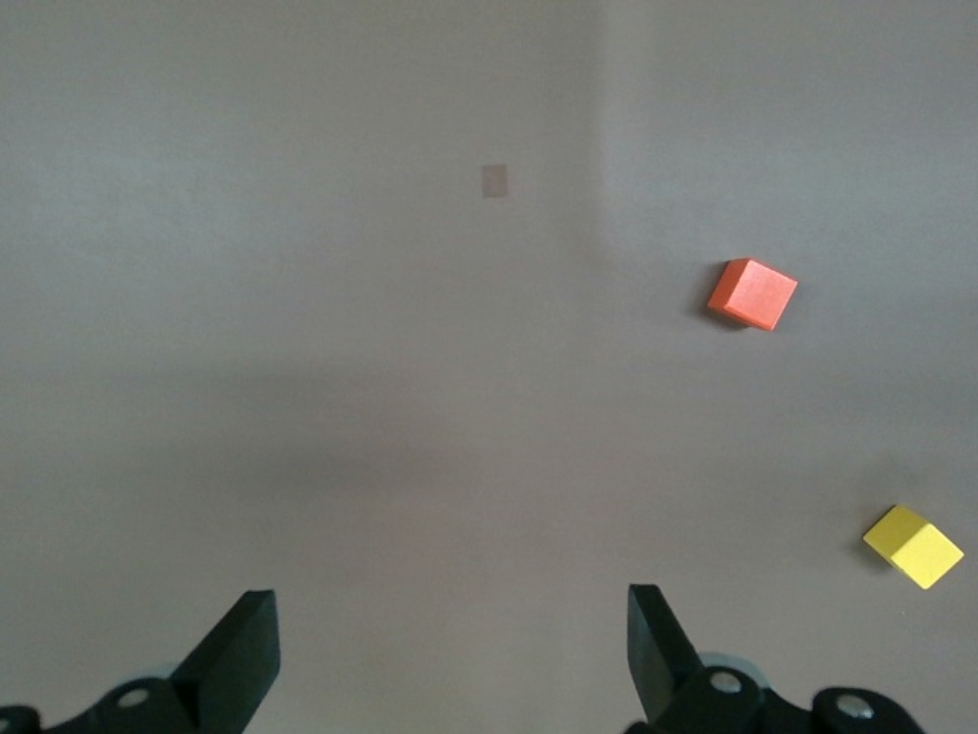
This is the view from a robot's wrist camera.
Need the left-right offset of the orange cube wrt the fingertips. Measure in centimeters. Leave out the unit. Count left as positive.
-23.8
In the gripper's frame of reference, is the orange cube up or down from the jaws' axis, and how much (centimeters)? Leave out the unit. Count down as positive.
-10.0
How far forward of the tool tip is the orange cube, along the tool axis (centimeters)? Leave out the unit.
36.7
